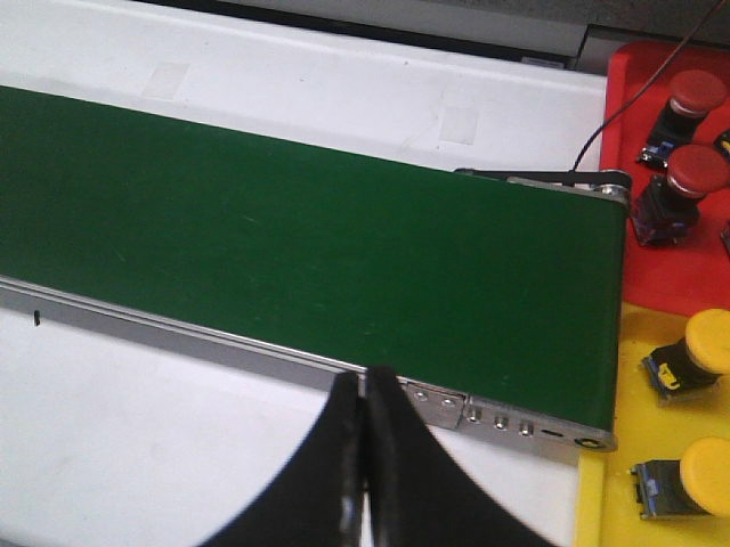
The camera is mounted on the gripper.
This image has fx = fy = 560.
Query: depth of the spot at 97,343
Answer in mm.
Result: 408 millimetres
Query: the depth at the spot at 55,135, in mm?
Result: 414 millimetres
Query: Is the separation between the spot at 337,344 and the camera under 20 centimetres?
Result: nope
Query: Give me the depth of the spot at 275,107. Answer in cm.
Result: 51.4 centimetres
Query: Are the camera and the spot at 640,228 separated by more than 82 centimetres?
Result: nope
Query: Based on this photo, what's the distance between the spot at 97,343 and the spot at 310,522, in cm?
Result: 39.1 centimetres
